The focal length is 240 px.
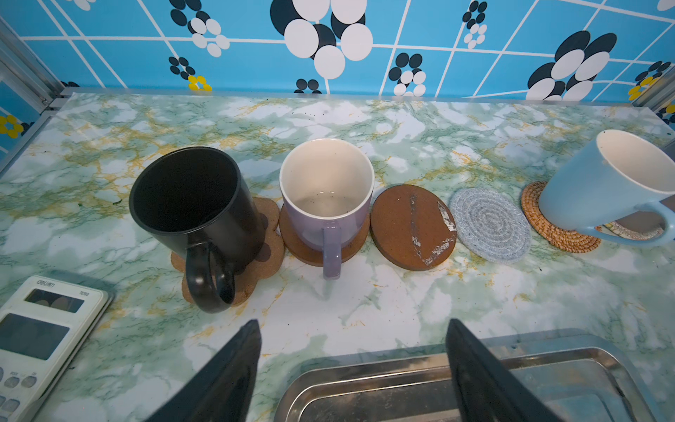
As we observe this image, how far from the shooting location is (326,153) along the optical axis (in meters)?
0.249

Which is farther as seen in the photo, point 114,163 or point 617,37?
point 617,37

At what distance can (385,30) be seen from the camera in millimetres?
395

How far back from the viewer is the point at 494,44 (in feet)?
1.407

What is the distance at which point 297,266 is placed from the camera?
268 mm

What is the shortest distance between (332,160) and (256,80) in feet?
0.951

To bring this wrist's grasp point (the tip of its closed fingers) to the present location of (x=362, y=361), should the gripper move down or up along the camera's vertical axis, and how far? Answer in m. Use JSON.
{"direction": "down", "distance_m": 0.097}

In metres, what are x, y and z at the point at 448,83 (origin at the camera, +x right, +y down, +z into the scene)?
(0.194, -0.211, 0.480)

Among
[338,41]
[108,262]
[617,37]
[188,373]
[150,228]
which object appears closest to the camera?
[150,228]

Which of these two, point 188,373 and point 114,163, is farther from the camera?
point 114,163

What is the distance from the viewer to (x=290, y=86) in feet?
1.483

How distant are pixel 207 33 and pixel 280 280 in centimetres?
37.9

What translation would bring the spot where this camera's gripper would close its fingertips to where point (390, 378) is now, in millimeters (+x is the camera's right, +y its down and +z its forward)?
(35, 104, 121)

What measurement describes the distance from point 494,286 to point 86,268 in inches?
17.48

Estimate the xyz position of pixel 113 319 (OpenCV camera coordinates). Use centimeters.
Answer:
(-22.8, 11.0, 22.5)

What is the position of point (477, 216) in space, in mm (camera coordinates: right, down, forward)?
(166, 26, 316)

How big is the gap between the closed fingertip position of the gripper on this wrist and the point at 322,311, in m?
0.166

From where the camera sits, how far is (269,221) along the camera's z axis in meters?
0.286

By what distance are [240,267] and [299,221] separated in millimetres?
95

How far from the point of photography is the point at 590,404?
0.729ft

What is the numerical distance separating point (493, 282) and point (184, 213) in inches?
13.57

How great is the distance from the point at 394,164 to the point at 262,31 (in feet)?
0.954

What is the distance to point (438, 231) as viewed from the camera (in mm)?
293

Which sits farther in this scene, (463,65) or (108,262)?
(463,65)

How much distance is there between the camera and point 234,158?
341mm

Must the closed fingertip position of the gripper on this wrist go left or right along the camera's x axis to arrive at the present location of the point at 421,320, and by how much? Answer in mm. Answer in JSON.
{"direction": "right", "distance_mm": 73}

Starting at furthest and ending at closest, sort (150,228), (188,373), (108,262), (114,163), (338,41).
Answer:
(338,41), (114,163), (108,262), (188,373), (150,228)
